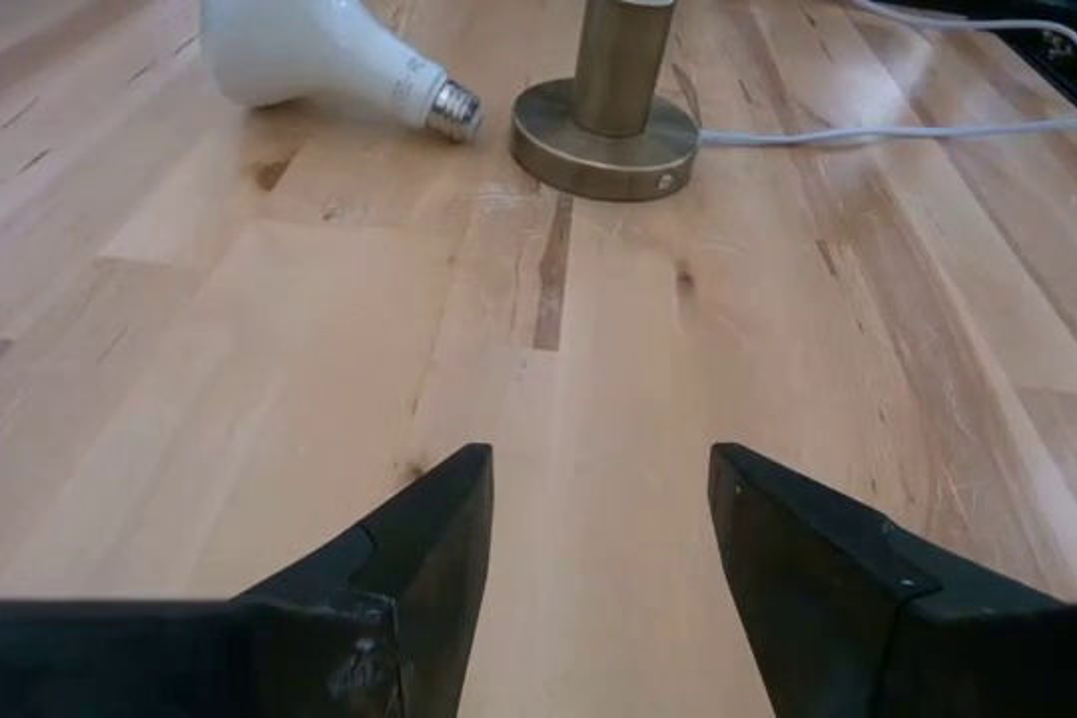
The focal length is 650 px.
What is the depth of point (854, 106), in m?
0.42
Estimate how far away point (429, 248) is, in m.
0.27
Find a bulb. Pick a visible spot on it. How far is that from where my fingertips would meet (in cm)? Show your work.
Where the fingertips would meet: at (608, 478), depth: about 11.0 cm
Bulb: at (292, 48), depth: about 29.0 cm
Ahead = object depth - fingertip depth = 29.0 - 11.0 = 18.0 cm
Right of the fingertips: about -12.6 cm
Down from the fingertips: about -16.3 cm
Distance = sqrt(ahead^2 + right^2 + down^2) = sqrt(18.0^2 + (-12.6)^2 + (-16.3)^2) = 27.4 cm
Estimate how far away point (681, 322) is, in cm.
25.2
